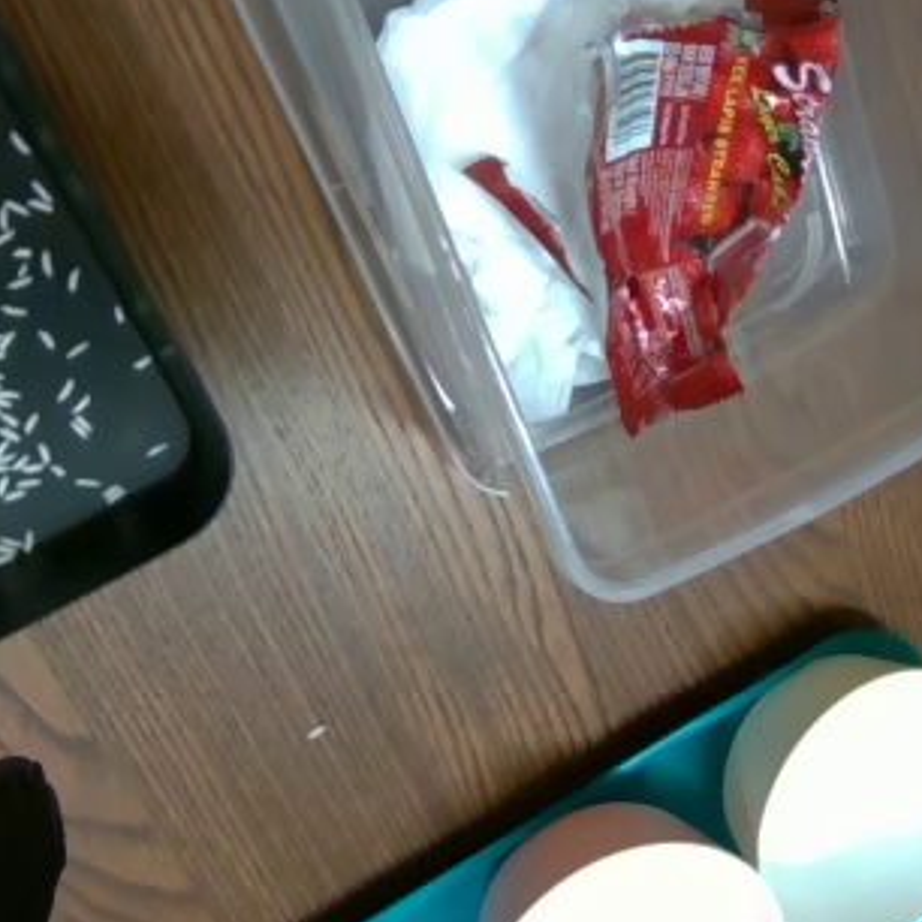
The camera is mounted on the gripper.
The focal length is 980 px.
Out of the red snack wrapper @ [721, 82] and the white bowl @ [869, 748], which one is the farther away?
The white bowl lies farther out.
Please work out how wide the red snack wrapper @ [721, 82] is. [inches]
I'd estimate 2.4 inches.
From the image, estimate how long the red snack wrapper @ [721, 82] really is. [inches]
It's 4.6 inches long.
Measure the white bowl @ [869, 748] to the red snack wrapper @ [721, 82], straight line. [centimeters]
That's roughly 24.7 centimeters.
